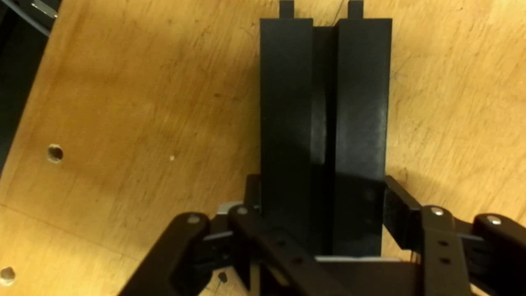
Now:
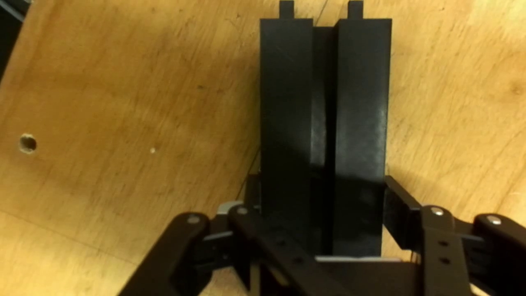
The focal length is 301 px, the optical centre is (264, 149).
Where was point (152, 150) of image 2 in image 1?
[171, 158]
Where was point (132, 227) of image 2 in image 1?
[154, 232]
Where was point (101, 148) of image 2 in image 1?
[123, 156]
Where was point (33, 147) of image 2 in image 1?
[60, 156]
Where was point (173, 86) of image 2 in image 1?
[190, 95]
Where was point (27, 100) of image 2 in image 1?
[54, 113]
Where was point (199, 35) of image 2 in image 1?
[214, 44]
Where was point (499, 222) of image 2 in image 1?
on the gripper
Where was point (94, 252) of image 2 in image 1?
[118, 257]
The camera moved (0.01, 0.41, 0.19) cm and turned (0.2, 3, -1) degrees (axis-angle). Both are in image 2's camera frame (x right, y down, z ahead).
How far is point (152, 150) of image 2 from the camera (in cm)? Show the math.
In image 1: (171, 158)
Lens distortion: small
With the camera's turn undone = (171, 158) rotated by (-0.2, -3, 1) degrees = (153, 157)
Disparity in y = 157 - 150 = 7 px, too small to triangulate
Depth ≈ 17.0 cm
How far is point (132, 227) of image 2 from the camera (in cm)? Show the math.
In image 1: (154, 232)
Lens distortion: small
With the camera's turn undone = (154, 232) rotated by (-0.2, -3, 1) degrees = (134, 233)
Disparity in y = 233 - 227 = 6 px, too small to triangulate
Depth ≈ 17.3 cm
